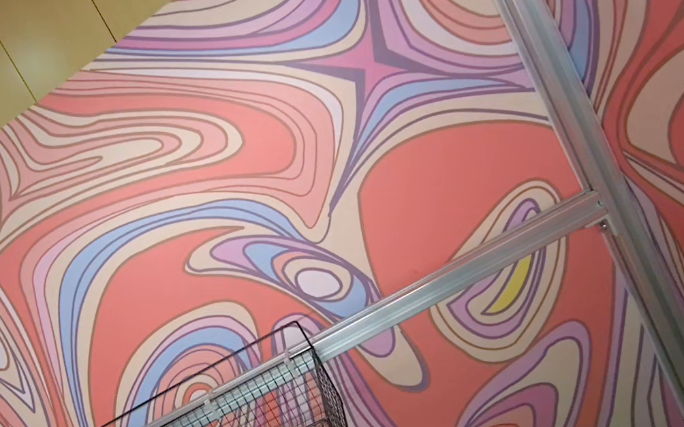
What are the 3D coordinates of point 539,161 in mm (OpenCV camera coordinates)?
(248, -63, 674)

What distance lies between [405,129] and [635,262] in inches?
12.93

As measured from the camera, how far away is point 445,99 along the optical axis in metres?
0.65

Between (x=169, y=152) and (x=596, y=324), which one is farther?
(x=596, y=324)

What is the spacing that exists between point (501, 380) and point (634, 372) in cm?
17.2

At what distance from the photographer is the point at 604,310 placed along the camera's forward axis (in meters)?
0.72

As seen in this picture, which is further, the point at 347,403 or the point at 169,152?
the point at 347,403

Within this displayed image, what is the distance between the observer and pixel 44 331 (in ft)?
2.10

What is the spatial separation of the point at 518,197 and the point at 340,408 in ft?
1.23

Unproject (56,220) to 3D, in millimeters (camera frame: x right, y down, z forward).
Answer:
(-433, 9, 622)

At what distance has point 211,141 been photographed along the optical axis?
24.88 inches

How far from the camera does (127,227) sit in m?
0.64

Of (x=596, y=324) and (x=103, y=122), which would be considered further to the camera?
(x=596, y=324)

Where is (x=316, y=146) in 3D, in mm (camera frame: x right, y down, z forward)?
(-42, -87, 647)

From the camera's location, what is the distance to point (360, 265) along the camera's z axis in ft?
2.23

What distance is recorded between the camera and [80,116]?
60.6cm

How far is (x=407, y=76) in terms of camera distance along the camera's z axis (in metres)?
0.64

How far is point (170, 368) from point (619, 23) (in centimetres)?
67.9

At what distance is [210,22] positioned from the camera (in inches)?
23.88

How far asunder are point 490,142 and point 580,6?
170mm

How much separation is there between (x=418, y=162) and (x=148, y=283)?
42.6cm
